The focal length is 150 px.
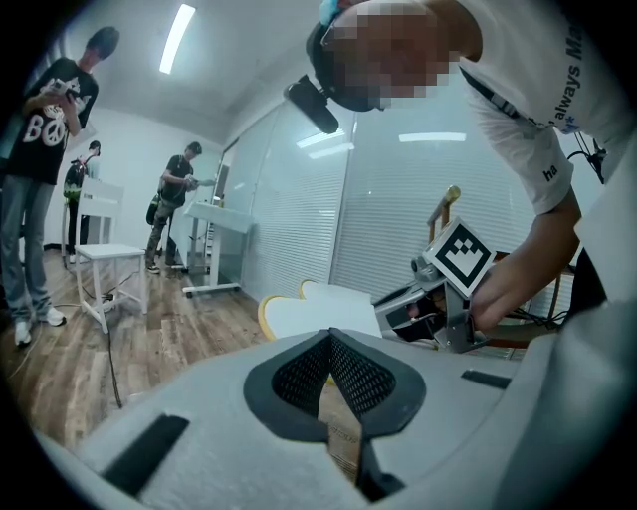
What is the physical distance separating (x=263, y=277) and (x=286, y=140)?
4.309ft

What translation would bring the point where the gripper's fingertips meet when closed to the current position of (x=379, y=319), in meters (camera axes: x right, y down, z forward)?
(0.064, 0.026, 0.062)

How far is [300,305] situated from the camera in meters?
0.18

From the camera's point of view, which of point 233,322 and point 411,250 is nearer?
point 411,250

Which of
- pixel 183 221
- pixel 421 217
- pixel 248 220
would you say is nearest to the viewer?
pixel 421 217

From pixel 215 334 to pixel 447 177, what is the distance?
1.49 m

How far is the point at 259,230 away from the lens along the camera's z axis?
1.35 meters

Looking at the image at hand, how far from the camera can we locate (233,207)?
174.3 centimetres

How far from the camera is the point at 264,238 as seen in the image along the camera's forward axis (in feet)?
4.26

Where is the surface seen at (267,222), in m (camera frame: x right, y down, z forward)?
(-0.494, -0.301, 1.286)

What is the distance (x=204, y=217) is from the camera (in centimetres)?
97.1

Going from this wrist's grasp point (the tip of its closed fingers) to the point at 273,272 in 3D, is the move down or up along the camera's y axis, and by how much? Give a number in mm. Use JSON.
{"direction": "down", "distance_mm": 85}

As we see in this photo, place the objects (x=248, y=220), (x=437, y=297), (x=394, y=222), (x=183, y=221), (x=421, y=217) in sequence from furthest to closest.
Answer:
(x=248, y=220), (x=183, y=221), (x=394, y=222), (x=421, y=217), (x=437, y=297)

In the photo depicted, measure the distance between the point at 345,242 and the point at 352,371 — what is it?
0.81 m

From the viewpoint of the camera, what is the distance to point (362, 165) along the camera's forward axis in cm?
79.0

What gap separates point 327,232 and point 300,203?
340 mm

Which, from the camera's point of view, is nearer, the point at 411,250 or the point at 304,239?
the point at 411,250

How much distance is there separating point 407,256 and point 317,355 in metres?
0.72

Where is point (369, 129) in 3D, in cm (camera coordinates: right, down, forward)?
(30.1, -79.8, 76.0)

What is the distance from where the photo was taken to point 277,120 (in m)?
1.35

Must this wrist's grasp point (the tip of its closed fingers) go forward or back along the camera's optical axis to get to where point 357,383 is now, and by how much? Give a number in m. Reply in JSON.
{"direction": "back", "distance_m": 0.038}

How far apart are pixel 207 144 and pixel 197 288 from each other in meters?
3.01

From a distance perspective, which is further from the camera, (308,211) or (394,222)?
(308,211)

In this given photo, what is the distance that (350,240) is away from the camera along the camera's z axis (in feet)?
2.77

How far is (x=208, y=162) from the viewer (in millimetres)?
2297

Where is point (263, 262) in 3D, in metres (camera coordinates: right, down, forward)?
(-0.531, 0.059, 1.297)

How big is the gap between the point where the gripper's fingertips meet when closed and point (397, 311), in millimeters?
98
